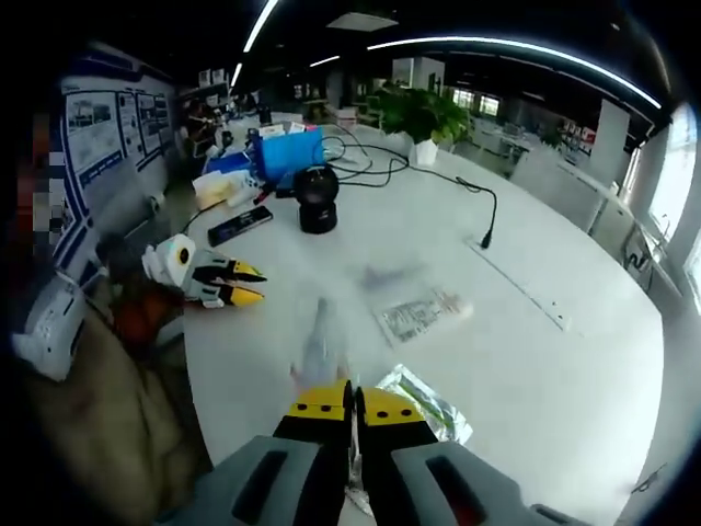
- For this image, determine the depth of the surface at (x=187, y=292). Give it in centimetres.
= 27.8
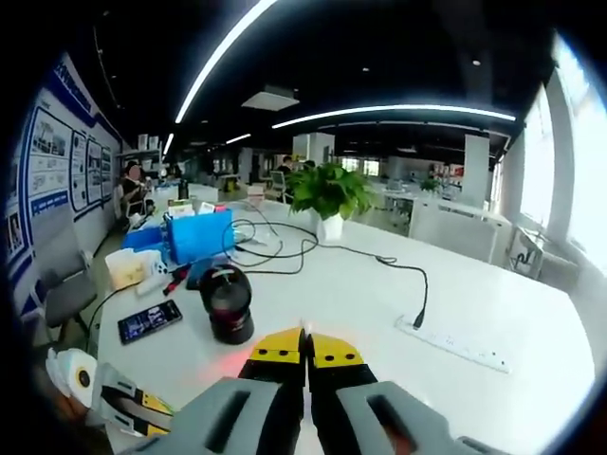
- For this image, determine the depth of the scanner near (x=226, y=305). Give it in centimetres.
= 28.4
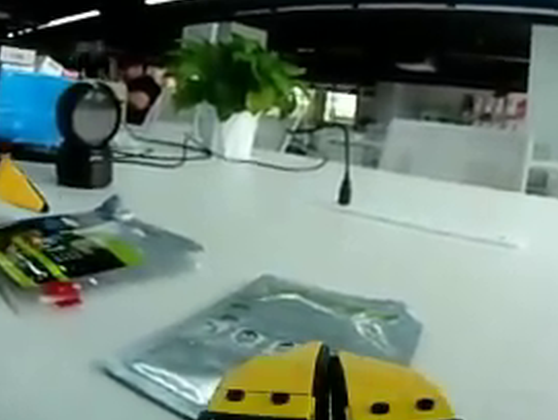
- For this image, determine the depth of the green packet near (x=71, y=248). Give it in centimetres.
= 27.3
